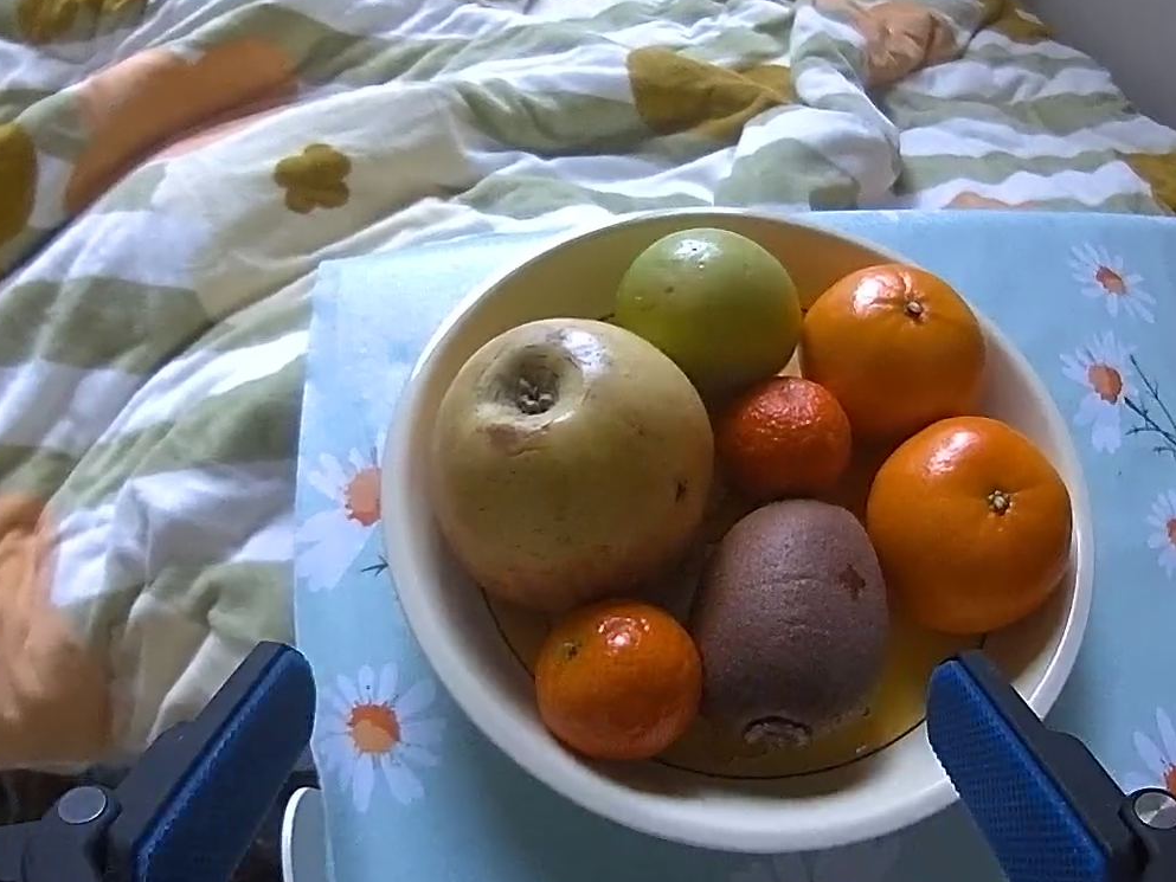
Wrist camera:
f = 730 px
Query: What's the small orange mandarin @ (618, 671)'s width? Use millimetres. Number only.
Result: 36
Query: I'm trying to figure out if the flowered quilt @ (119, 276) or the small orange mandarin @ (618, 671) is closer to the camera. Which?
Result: small orange mandarin
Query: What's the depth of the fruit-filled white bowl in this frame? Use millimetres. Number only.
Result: 147
